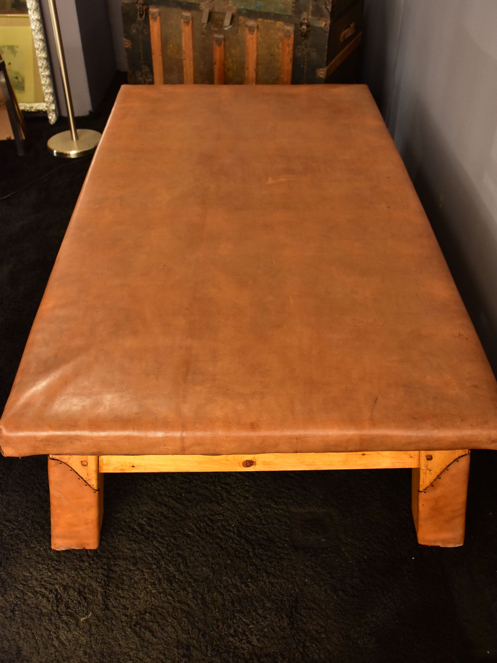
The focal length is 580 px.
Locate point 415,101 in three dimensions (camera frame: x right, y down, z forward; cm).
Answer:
(51, -70, 177)

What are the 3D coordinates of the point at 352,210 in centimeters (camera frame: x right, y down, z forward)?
(21, -25, 120)

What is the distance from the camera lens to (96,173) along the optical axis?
131 cm

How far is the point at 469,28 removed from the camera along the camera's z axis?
52.7 inches

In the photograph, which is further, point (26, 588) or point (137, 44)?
point (137, 44)

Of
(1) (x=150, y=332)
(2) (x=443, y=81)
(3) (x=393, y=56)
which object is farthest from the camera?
(3) (x=393, y=56)

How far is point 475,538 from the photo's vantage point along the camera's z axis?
42.1 inches

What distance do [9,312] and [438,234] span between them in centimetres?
116

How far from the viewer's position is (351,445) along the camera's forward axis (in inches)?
33.0

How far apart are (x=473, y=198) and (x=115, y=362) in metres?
0.87

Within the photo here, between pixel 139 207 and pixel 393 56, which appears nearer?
pixel 139 207

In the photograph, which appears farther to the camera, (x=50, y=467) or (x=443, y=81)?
(x=443, y=81)

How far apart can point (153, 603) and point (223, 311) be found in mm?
504

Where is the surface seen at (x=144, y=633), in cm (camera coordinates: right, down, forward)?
(-17, 49, 94)

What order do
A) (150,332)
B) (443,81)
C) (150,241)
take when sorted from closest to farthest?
(150,332) → (150,241) → (443,81)

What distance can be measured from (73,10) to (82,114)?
41cm

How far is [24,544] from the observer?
3.51ft

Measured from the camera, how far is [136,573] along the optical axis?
3.34 feet

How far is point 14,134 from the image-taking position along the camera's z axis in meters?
2.19

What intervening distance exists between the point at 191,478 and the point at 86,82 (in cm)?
195

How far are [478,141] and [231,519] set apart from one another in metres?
0.95

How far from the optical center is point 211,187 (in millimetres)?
1269

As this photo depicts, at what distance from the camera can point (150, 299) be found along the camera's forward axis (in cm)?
100
